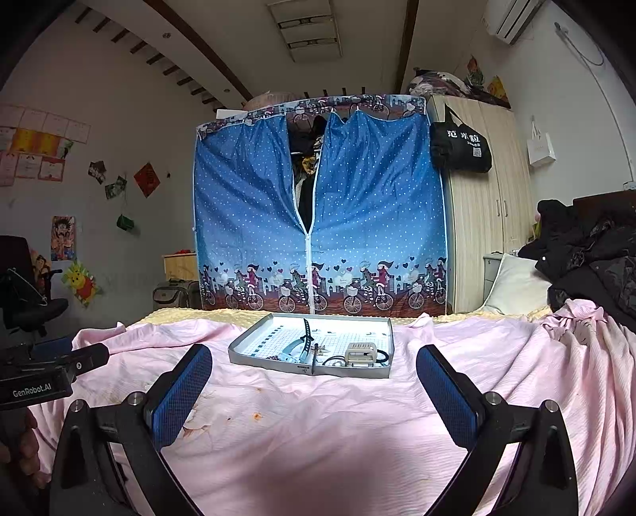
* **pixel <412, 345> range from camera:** 18 inches.
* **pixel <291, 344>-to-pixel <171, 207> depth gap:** 77 inches.
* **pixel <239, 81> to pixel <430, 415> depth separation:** 94 inches.
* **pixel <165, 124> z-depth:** 88 inches.
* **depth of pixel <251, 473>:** 7 inches.
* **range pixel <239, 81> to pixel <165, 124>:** 52 inches.
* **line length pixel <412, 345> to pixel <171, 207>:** 118 inches.
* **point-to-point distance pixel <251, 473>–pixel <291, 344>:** 14 inches.
